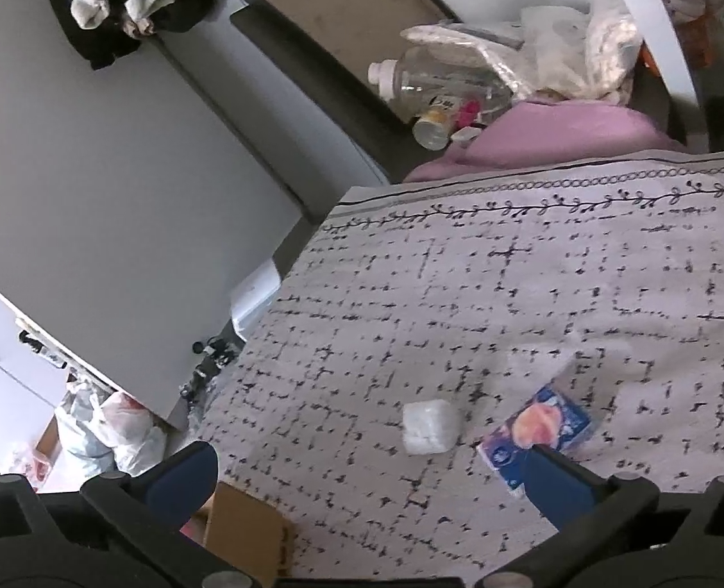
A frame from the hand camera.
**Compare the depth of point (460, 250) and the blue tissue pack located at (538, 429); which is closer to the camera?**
The blue tissue pack located at (538, 429).

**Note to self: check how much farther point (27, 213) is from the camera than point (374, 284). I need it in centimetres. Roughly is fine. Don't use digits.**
Fifty-seven centimetres.

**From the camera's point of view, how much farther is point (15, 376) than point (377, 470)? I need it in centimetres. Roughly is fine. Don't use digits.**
One hundred sixty-one centimetres.

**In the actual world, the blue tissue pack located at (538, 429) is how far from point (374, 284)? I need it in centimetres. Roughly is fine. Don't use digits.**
Twenty-nine centimetres.

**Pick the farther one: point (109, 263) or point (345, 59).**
Point (109, 263).

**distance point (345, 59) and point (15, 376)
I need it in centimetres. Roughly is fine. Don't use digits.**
Two hundred thirty-four centimetres.

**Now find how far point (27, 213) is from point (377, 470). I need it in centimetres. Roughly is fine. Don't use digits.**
One hundred twenty-eight centimetres.

